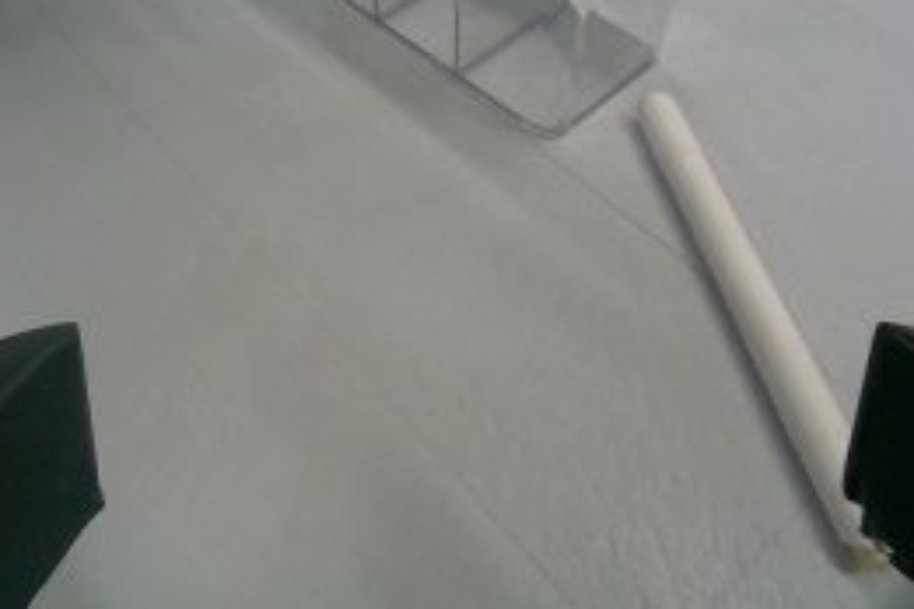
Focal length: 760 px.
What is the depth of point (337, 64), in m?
0.269
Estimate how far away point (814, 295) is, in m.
0.209
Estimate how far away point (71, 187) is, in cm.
24.6
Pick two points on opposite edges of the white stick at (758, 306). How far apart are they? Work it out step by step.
Real span ≈ 14.2 cm
Edge pixels: (656, 92), (878, 557)
Span in pixels = √((878 - 656)² + (557 - 92)²) = 515 px
